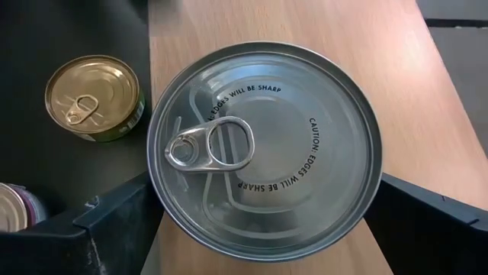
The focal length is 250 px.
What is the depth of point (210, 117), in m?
0.098
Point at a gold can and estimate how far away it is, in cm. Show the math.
Position in the image: (94, 98)
Edges: (76, 133), (116, 58)
Size in the image = √((116 − 76)² + (133 − 58)²) = 85 px
Physical size ≈ 8.6 cm
Distance = focal length × physical size ÷ size in the image = 250 × 8.6 ÷ 85 = 25.3 cm
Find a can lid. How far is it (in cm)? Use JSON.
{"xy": [12, 206], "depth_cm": 19.4}
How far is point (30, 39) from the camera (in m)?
0.293
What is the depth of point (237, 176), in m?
0.093
